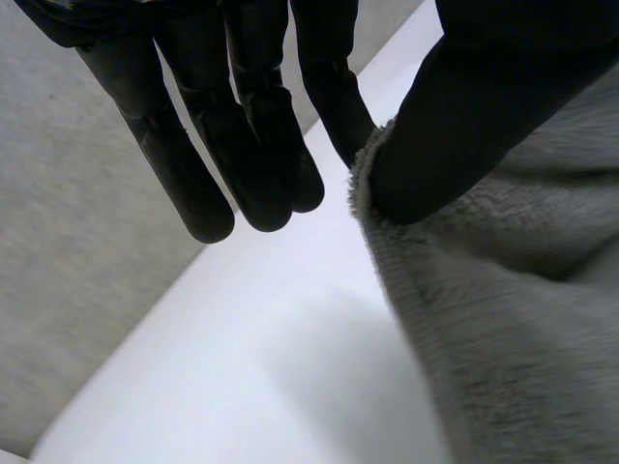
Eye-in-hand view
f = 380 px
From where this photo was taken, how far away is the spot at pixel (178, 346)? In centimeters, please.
47.4 cm
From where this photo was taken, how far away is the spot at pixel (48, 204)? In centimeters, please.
55.0 cm
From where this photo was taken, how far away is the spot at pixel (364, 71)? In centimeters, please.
79.0 cm
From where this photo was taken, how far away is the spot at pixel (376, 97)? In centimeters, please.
62.8 cm
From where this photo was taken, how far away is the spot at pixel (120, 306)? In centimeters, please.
61.7 cm
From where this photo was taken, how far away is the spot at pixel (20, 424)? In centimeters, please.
56.5 cm
